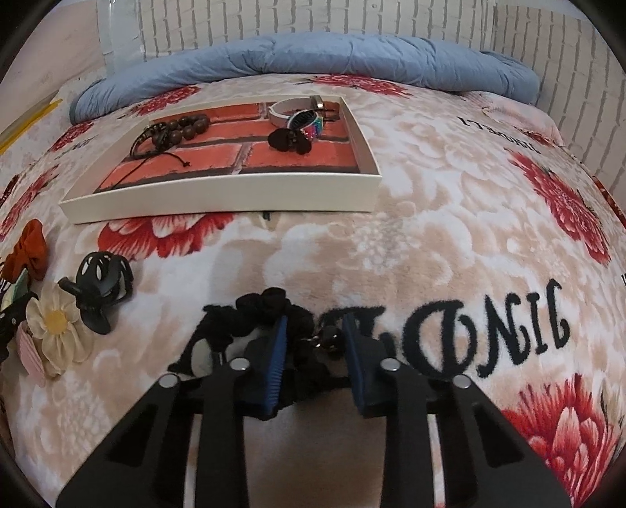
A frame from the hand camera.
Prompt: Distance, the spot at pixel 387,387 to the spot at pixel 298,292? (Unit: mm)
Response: I get 79 mm.

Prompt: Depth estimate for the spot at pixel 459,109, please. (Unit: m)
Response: 0.45 m.

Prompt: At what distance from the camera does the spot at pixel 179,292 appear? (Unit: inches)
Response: About 5 in from the camera.

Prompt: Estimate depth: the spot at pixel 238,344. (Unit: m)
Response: The camera is 0.11 m from the spot at pixel 238,344.

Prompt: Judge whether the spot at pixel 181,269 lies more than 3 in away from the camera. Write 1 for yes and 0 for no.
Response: 1

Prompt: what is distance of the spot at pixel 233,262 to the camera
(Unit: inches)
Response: 6 in from the camera.

